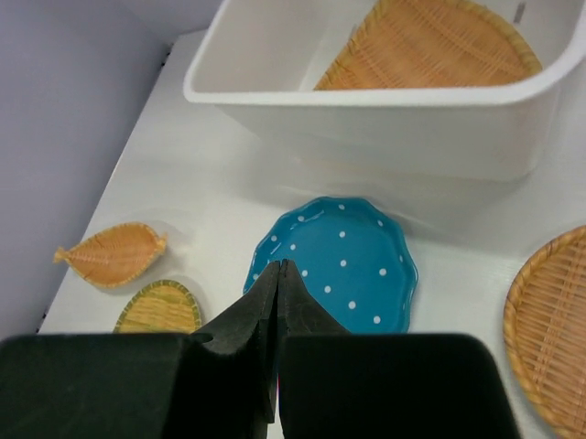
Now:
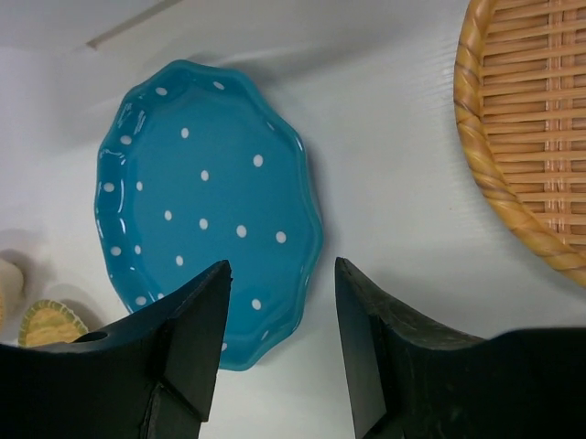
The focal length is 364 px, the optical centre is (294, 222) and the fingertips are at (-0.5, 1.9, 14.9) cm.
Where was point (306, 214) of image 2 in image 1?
[401, 314]
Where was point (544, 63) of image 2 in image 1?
[555, 301]
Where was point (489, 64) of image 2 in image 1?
[530, 288]
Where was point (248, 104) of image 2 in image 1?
[393, 241]
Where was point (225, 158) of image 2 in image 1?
[361, 260]
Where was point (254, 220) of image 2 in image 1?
[363, 303]
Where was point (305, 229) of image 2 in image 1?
[395, 321]
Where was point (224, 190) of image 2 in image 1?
[352, 277]
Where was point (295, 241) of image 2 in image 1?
[385, 325]
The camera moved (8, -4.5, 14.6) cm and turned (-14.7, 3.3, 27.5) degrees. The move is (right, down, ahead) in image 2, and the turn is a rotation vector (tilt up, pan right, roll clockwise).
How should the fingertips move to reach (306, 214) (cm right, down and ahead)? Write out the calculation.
In image 1: (401, 314)
Lens distortion: small
With the camera's turn undone = (401, 314) rotated by (14.7, -3.3, -27.5) degrees = (386, 169)
Disparity in x = 386 − 306 = 80 px
Pixels from centre = 386 − 294 = 92 px
Depth = (focal length × move right − pixels from centre × move ahead) ÷ disparity = (364 × 8 − 92 × 14.6) ÷ 80 = (2912 − 1343.2) ÷ 80 = 1568.8 ÷ 80 = 19.6 cm
Right of the camera = (x − centre x) × depth ÷ focal length = (306 − 294) × 19.6 ÷ 364 = 0.6 cm
Down from the camera = (y − centre y) × depth ÷ focal length = (214 − 222) × 19.6 ÷ 364 = -0.4 cm
Offset = (right, down, depth) − fingertips = (0.6, -0.4, 19.6) − (-0.5, 1.9, 14.9) = (1.1, -2.3, 4.7) cm
Would closing now pinch that exact spot? no
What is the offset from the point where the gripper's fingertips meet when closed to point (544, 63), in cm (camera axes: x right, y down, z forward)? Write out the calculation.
In image 1: (555, 301)
Lens distortion: small, but there's too little parallax to triangulate reliably
Depth by eye ≈ 13.4 cm
Right of the camera ≈ 9.3 cm
Down from the camera ≈ -6.0 cm
Offset = (right, down, depth) − fingertips = (9.3, -6.0, 13.4) − (-0.5, 1.9, 14.9) = (9.8, -7.9, -1.5) cm
Would closing now pinch that exact spot? no
